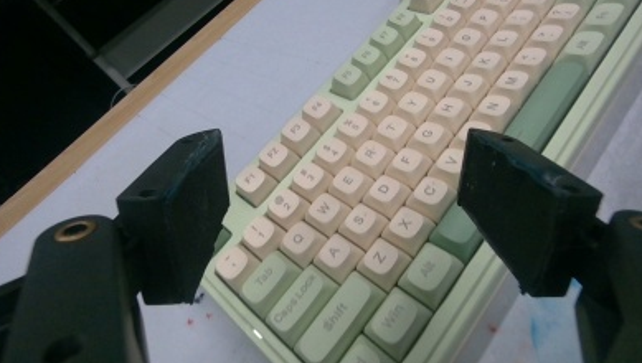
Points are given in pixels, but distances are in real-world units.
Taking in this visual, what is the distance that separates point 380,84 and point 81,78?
1.602m

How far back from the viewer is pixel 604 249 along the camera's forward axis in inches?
2.70

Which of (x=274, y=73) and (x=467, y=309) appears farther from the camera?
(x=274, y=73)

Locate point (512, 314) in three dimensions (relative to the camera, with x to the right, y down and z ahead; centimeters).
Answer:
(8.0, 5.6, 14.7)

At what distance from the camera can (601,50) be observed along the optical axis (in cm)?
17.5

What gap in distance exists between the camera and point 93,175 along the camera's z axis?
1.055ft

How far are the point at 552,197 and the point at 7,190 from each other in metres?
1.811

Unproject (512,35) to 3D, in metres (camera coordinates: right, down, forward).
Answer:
(0.107, -0.082, 0.195)

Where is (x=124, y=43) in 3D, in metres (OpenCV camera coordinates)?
(-0.791, -0.555, 1.433)

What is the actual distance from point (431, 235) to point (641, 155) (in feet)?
0.360

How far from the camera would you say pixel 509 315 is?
0.147m

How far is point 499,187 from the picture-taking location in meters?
0.090

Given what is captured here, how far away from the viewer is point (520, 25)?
0.197 meters

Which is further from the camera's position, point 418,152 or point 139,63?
point 139,63

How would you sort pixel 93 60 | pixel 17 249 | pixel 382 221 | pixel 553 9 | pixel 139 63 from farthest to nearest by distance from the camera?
pixel 139 63
pixel 93 60
pixel 17 249
pixel 553 9
pixel 382 221

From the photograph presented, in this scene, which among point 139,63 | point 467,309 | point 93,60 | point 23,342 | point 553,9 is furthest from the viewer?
point 139,63

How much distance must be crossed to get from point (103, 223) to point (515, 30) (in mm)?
223

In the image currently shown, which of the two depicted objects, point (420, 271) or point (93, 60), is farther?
point (93, 60)

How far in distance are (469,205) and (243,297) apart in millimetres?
111

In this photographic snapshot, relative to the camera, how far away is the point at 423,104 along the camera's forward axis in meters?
0.189

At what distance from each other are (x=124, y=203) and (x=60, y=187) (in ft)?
1.076

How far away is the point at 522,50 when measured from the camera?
188 mm

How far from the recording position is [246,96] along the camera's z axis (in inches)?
12.12
